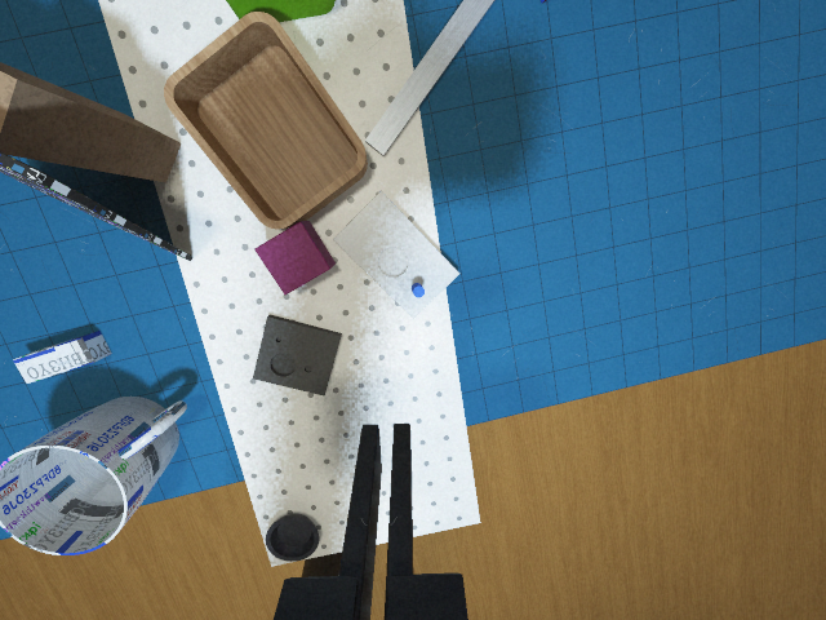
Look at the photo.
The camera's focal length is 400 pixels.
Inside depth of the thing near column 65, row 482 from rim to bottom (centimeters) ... 9.1 cm
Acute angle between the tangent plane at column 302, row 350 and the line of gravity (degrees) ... 90 deg
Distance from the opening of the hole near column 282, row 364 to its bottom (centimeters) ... 0.6 cm
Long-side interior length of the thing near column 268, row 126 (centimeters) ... 11.6 cm
